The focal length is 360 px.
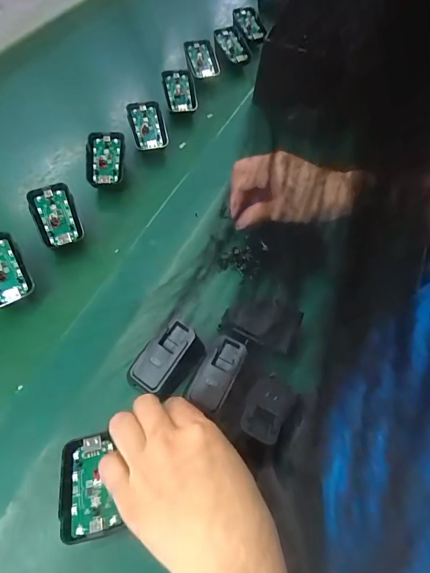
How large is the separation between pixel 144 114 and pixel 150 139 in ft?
0.130

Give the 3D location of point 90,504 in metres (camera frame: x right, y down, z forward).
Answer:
(-0.084, 0.148, 0.242)

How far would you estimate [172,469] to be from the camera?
0.196 meters

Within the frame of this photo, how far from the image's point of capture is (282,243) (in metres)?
0.390

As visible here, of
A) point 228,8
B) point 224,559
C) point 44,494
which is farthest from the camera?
point 228,8

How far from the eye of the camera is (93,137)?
1.452ft

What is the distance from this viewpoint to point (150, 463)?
202 mm

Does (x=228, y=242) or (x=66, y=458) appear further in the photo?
(x=228, y=242)

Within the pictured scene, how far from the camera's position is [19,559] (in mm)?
253

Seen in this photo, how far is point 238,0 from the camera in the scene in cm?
136.1

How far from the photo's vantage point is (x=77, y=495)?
246mm

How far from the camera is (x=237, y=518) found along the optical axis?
0.183m

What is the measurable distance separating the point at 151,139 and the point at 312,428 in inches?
15.11

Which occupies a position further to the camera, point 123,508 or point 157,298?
point 157,298

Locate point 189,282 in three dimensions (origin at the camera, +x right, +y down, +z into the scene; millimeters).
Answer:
(-27, -4, 380)

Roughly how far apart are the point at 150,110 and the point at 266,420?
40.8cm

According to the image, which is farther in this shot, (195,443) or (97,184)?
(97,184)

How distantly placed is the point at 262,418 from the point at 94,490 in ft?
0.429

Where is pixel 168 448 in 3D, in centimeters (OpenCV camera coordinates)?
(-2.7, 9.2, 20.4)

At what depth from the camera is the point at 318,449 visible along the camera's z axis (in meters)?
0.273

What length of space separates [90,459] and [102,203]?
287mm

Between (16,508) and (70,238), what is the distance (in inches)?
9.67

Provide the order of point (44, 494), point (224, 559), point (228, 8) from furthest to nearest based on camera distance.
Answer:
point (228, 8), point (44, 494), point (224, 559)
